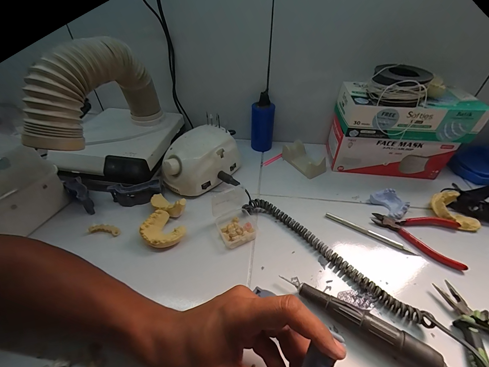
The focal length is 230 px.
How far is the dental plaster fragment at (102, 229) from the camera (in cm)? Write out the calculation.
Opposite edges: (88, 228), (120, 232)
Actual size: about 5.2 cm
Apparent size = sqrt((120 - 88)^2 + (232 - 228)^2) = 32 px
Depth = focal length * actual size / apparent size = 230 * 5.2 / 32 = 37.4 cm
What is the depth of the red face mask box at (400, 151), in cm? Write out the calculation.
Opposite edges: (327, 141), (444, 167)
Actual size: about 24.9 cm
Apparent size = sqrt((444 - 327)^2 + (167 - 141)^2) = 120 px
Depth = focal length * actual size / apparent size = 230 * 24.9 / 120 = 47.7 cm
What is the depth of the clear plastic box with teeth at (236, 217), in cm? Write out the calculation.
Opposite edges: (224, 190), (243, 244)
Actual size: about 8.9 cm
Apparent size = sqrt((243 - 224)^2 + (244 - 190)^2) = 57 px
Depth = focal length * actual size / apparent size = 230 * 8.9 / 57 = 35.9 cm
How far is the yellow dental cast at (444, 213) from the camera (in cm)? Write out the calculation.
Opposite edges: (442, 190), (472, 232)
Actual size: about 8.5 cm
Apparent size = sqrt((472 - 442)^2 + (232 - 190)^2) = 52 px
Depth = focal length * actual size / apparent size = 230 * 8.5 / 52 = 37.6 cm
